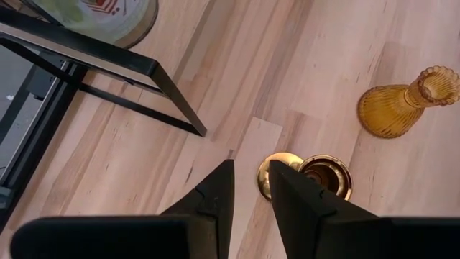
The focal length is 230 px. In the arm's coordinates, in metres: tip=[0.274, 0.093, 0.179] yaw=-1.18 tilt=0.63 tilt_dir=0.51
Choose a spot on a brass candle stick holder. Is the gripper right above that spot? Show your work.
Brass candle stick holder: at (321, 167)
Spot straight below the gripper: (253, 187)
Error right in the image ≈ 0.041 m
Error up in the image ≈ 0.006 m
Image right, in the arm's axes = (cos(yaw), sin(yaw)) = (cos(-1.18), sin(-1.18)) = (0.381, -0.925)
Image up, in the arm's axes = (-sin(yaw), cos(yaw)) = (0.925, 0.381)
Move = error right × image right + error up × image up = 0.041 × (0.381, -0.925) + 0.006 × (0.925, 0.381) = (0.021, -0.036) m
New position = tip + move = (0.274, 0.093) + (0.021, -0.036) = (0.295, 0.057) m
Distance to move = √(0.021² + (-0.036)²) = 0.042 m
Lined up (within 0.02 m)? 0.042 ≥ 0.02, so no
